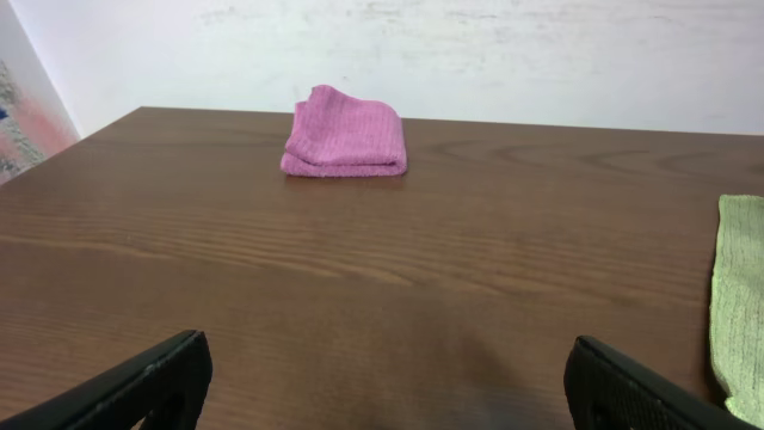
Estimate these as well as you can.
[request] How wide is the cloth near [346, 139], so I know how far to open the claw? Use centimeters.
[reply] The true width of the cloth near [346, 139] is 13.5 cm.
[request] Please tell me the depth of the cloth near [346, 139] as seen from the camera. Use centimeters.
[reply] The cloth near [346, 139] sits 48.5 cm from the camera.
